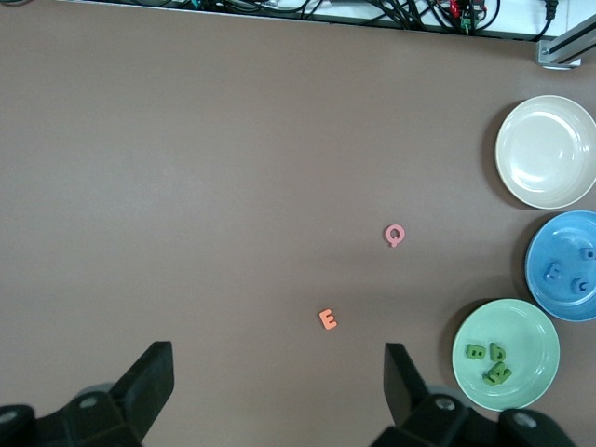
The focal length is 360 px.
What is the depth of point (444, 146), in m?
0.635
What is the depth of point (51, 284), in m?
0.581
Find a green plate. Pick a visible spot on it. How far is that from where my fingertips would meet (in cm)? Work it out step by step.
Where the fingertips would meet: at (278, 363), depth ≈ 16.4 cm
Green plate: at (509, 323), depth ≈ 64.7 cm
Ahead = object depth - fingertip depth = 64.7 - 16.4 = 48.3 cm
Right of the fingertips ≈ 38.8 cm
Down from the fingertips ≈ 11.2 cm
Straight-line distance = √(ahead² + right² + down²) = √(48.3² + 38.8² + 11.2²) = 63.0 cm
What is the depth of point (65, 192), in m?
0.580
